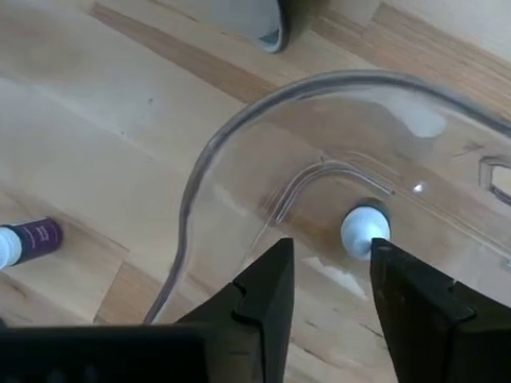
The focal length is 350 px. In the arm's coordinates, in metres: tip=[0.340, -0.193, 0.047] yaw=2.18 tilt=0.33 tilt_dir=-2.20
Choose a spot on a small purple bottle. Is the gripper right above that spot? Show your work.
Small purple bottle: pixel (10, 244)
Going straight down, the gripper lands at: (339, 228)
Error right in the image ≈ -0.138 m
Error up in the image ≈ -0.006 m
Image right, in the arm's axes = (cos(yaw), sin(yaw)) = (cos(2.18), sin(2.18)) = (-0.572, 0.820)
Image up, in the arm's axes = (-sin(yaw), cos(yaw)) = (-0.820, -0.572)
Move = error right × image right + error up × image up = -0.138 × (-0.572, 0.820) + (-0.006) × (-0.820, -0.572) = (0.084, -0.110) m
New position = tip + move = (0.340, -0.193) + (0.084, -0.110) = (0.424, -0.303) m
Length of the move = √(0.084² + (-0.110)²) = 0.138 m
Lined up (within 0.02 m)? 0.138 ≥ 0.02, so no
